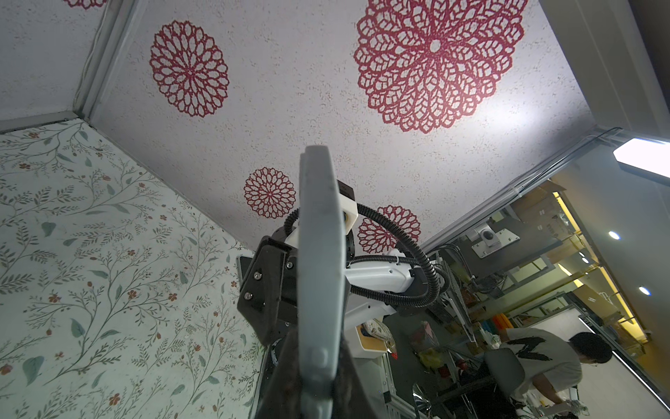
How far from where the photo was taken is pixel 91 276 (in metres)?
0.439

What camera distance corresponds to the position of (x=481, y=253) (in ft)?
2.408

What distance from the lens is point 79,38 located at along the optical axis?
0.537 metres

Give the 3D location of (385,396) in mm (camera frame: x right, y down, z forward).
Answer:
(251, 621, 827)

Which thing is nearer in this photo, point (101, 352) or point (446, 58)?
point (101, 352)

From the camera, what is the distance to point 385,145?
67.8cm

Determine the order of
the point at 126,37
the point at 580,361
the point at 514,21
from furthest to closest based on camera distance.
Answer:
the point at 580,361, the point at 126,37, the point at 514,21

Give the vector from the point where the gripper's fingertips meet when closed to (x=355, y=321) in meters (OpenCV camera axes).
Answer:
(0.087, 0.175, 0.403)

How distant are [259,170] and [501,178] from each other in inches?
28.90

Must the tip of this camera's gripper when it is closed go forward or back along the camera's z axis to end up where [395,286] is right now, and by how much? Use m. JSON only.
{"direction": "forward", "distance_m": 0.328}

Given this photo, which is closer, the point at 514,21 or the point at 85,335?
the point at 85,335

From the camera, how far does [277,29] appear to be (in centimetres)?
56.8

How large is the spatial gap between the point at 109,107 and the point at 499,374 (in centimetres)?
306.1

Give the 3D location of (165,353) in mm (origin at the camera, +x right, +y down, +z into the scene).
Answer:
(-285, 260, 449)

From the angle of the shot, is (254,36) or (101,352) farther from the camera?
(254,36)

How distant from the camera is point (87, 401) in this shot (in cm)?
34.5

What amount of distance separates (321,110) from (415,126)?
265mm

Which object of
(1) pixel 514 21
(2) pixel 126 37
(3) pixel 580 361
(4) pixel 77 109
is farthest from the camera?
(3) pixel 580 361

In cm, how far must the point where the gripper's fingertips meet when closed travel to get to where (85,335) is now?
50.0

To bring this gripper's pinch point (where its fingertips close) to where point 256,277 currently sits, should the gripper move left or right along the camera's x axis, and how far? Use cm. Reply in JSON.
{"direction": "left", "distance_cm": 5.6}

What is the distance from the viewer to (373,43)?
0.569 metres

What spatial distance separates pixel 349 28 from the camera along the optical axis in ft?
1.832

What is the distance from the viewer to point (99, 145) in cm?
62.0

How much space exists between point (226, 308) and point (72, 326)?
282 mm

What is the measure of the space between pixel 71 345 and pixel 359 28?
0.800m

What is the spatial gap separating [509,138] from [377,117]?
372 mm

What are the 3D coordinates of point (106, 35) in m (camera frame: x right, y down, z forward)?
(-0.505, -0.395, 0.571)
